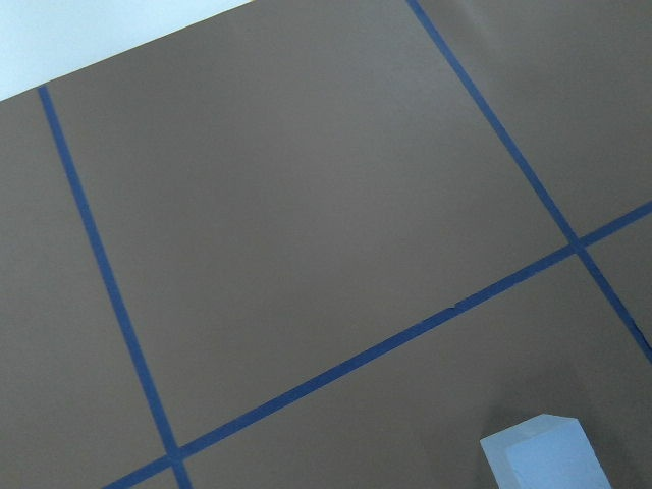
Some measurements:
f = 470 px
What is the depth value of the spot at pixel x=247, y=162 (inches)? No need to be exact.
19 inches
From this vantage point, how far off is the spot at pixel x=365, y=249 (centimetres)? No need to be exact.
45 centimetres
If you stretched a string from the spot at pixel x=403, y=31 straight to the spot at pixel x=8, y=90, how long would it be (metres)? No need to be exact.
0.43 metres
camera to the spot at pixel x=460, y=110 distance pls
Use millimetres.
494 millimetres
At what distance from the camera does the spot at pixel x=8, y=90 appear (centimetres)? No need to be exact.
50 centimetres
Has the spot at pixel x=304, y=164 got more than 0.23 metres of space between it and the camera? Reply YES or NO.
YES
